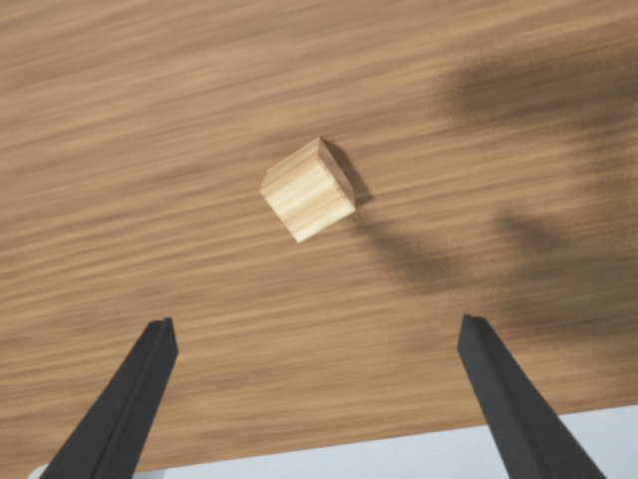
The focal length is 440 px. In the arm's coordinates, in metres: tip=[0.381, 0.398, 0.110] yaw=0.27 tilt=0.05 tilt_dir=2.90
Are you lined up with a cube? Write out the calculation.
Cube: at (308, 191)
Spot straight below the gripper: (324, 187)
Gap right in the picture ≈ -0.006 m
Gap up in the picture ≈ -0.002 m
Picture right, in the arm's axes = (cos(yaw), sin(yaw)) = (cos(0.27), sin(0.27)) = (0.964, 0.267)
Picture up, in the arm's axes = (-sin(yaw), cos(yaw)) = (-0.267, 0.964)
Move = gap right × picture right + gap up × picture up = -0.006 × (0.964, 0.267) + (-0.002) × (-0.267, 0.964) = (-0.005, -0.004) m
Goal = tip + move = (0.381, 0.398) + (-0.005, -0.004) = (0.376, 0.394) m
Distance to move = √((-0.005)² + (-0.004)²) = 0.006 m
Lined up (within 0.02 m)? 0.006 < 0.02, so yes
